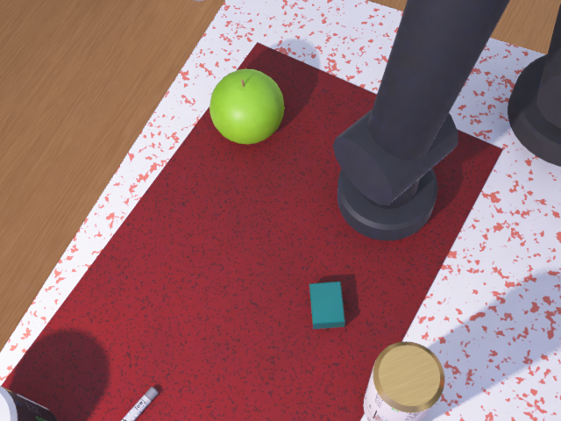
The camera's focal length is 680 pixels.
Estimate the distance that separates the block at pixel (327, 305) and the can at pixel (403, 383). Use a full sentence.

The real-world distance between the block at pixel (327, 305) and the can at pixel (403, 383) is approximately 6.3 inches.

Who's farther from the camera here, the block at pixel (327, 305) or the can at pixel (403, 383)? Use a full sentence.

Between the block at pixel (327, 305) and the can at pixel (403, 383), the greater distance from the camera belongs to the block.

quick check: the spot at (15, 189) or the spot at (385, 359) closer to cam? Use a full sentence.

Of the spot at (15, 189) and the spot at (385, 359), the one in front from the camera's view is the spot at (385, 359).

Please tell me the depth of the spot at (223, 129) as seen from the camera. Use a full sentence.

Measured from the camera, the spot at (223, 129) is 28.1 inches away.

